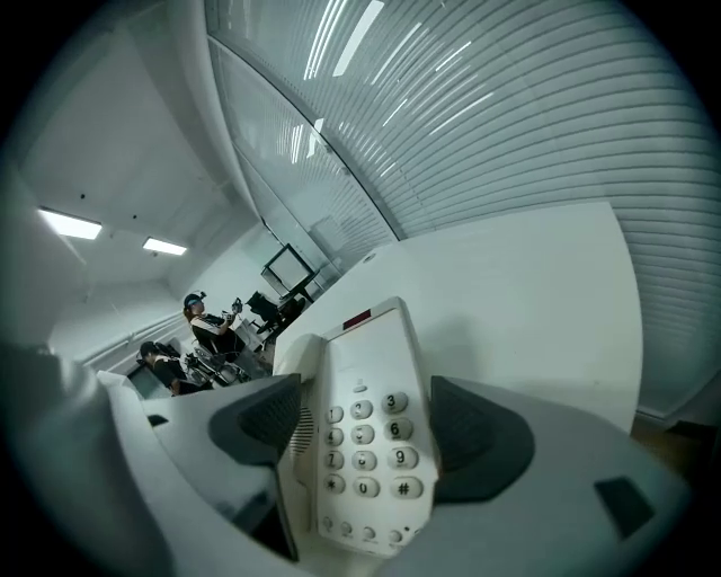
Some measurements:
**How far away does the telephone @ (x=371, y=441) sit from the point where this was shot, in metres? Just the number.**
0.096

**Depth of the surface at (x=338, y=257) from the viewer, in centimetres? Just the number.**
143.8

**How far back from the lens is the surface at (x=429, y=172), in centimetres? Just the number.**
37.7

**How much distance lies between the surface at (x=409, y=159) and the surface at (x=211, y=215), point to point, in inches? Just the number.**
204.6

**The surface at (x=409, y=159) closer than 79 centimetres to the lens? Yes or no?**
Yes

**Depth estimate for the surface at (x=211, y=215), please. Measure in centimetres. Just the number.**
330.9

